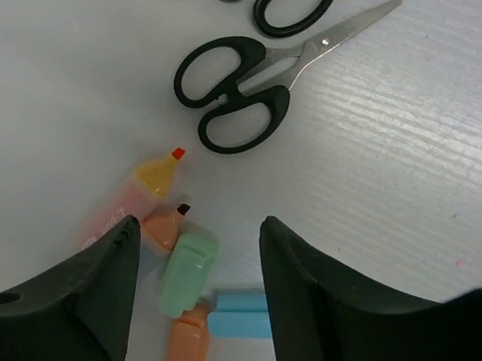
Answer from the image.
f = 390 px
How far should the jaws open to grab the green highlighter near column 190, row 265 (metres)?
Approximately 0.022 metres.
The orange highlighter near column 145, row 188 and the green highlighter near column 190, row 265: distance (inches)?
I get 1.9 inches.
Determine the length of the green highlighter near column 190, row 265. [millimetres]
Looks like 48 millimetres.
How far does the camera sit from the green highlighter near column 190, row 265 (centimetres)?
I'd say 20.8 centimetres.
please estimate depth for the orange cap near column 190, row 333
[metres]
It's roughly 0.214 metres from the lens.
